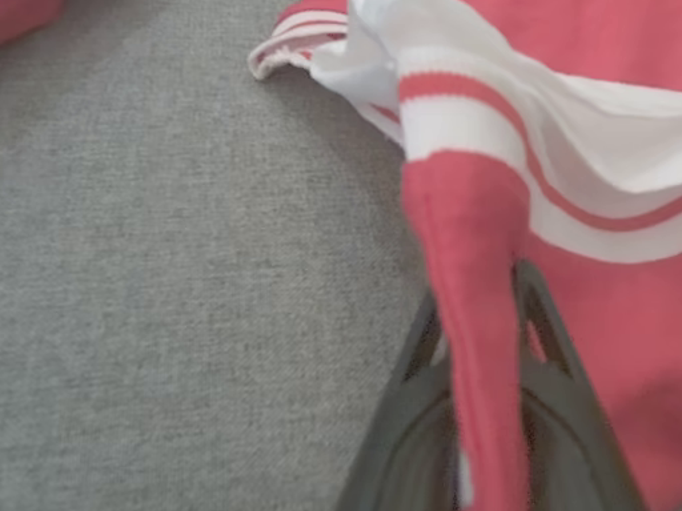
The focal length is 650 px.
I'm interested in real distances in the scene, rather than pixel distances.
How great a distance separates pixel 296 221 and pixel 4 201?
0.211 feet

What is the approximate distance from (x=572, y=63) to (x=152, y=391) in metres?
0.14

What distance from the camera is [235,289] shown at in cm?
14.8

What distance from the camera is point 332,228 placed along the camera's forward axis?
0.16m

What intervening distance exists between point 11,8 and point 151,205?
0.07m

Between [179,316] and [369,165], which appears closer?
[179,316]

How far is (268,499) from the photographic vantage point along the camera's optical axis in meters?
0.12

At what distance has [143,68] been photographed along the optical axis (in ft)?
0.63

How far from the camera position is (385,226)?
15.8 centimetres

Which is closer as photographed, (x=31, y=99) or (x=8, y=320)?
(x=8, y=320)

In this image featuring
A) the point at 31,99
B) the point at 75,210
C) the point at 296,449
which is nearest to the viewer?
the point at 296,449

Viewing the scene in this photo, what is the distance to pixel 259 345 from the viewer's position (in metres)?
0.14

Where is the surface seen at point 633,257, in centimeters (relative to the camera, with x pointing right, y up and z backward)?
(6.4, -0.1, -13.4)

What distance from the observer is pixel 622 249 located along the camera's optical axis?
13.3 cm

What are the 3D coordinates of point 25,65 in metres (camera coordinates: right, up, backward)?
(-0.084, 0.052, -0.194)

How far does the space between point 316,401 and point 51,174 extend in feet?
0.28

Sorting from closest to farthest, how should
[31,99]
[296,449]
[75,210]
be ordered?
[296,449], [75,210], [31,99]

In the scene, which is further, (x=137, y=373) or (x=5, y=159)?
(x=5, y=159)

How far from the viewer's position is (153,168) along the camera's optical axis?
0.556ft

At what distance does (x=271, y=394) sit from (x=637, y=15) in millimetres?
165

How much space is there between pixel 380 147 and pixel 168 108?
57mm

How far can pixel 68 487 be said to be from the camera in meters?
0.12

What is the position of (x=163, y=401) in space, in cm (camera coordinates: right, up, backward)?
(-3.2, -2.7, -13.4)
